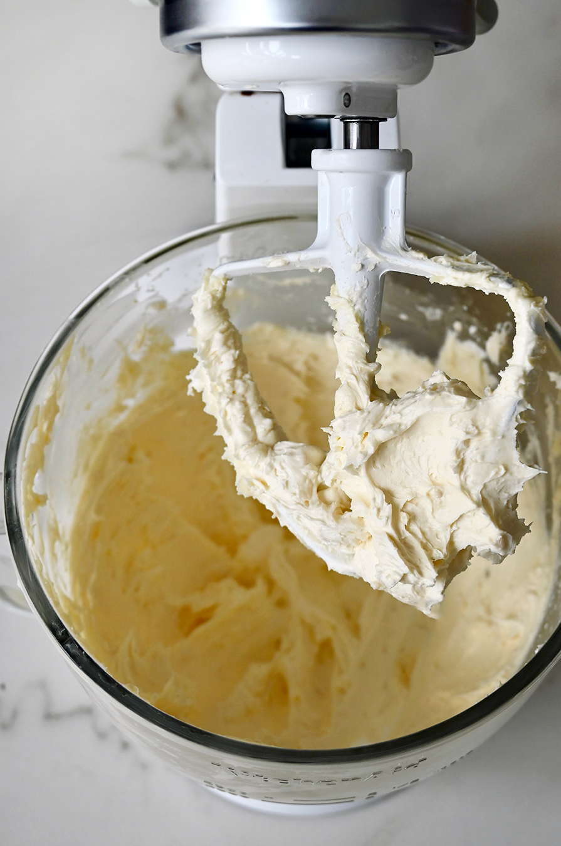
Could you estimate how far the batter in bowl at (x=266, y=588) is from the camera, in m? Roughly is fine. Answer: Depth: 0.51 metres.
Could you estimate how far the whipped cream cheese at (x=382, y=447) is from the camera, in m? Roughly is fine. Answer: Depth: 0.37 metres.
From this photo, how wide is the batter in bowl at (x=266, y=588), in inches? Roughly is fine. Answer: It's about 8 inches across.
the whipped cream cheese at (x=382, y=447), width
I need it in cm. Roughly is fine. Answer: I'd say 12 centimetres.
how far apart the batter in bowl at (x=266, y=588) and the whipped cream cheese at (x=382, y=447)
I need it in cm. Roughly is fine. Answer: 16 centimetres or so.
